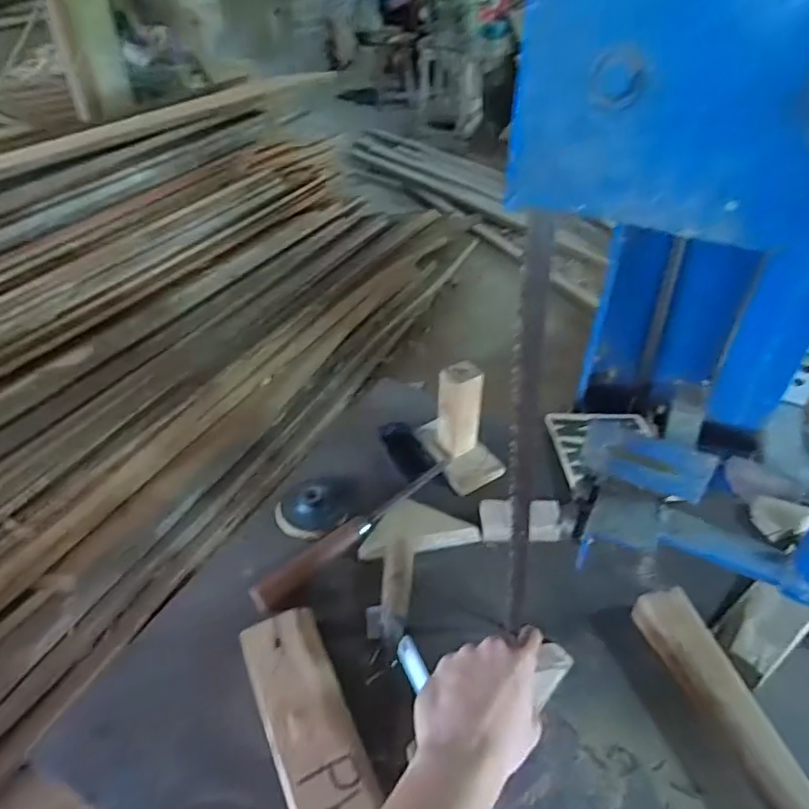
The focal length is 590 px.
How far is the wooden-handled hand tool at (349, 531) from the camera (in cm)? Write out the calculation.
Edge pixels: (257, 611), (442, 460)
True size across the line of sight ≈ 28.9 cm
Size in pixels = sqrt((442 - 257)^2 + (611 - 460)^2) = 239 px
Distance = focal length * true size / size in pixels = 590 * 28.9 / 239 = 71.3 cm
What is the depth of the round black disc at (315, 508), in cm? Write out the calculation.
Edge pixels: (276, 524), (355, 485)
True size across the line of sight ≈ 11.4 cm
Size in pixels = sqrt((355 - 276)^2 + (524 - 485)^2) = 88 px
Distance = focal length * true size / size in pixels = 590 * 11.4 / 88 = 76.4 cm
